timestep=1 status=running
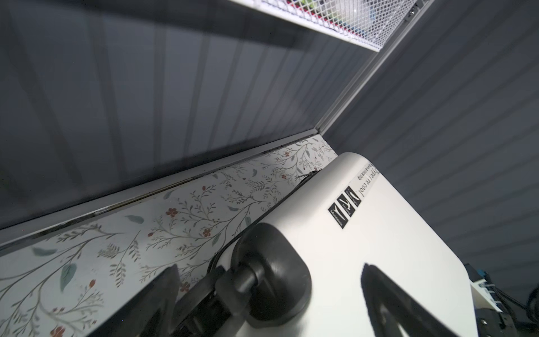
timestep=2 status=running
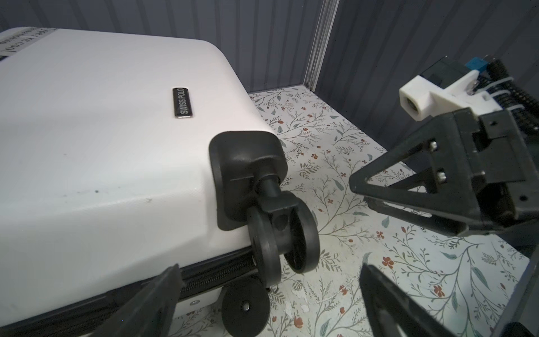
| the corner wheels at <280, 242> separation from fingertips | 4.9 centimetres |
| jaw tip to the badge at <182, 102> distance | 15.6 centimetres |
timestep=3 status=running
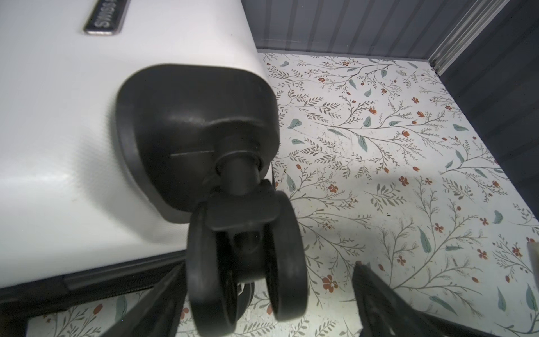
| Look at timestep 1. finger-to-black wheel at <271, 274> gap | 7.8 centimetres |
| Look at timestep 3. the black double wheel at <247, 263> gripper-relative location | 0.9 centimetres to the left / 1.7 centimetres up / 0.5 centimetres back |
